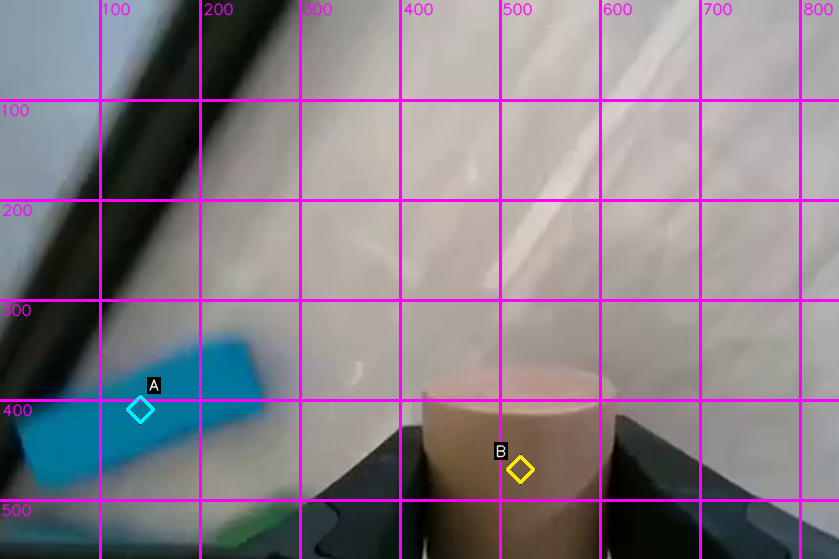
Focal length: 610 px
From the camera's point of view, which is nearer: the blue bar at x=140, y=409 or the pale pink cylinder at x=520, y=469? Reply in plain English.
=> That's the pale pink cylinder.
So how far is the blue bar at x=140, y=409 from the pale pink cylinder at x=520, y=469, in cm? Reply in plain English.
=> It's about 13 centimetres.
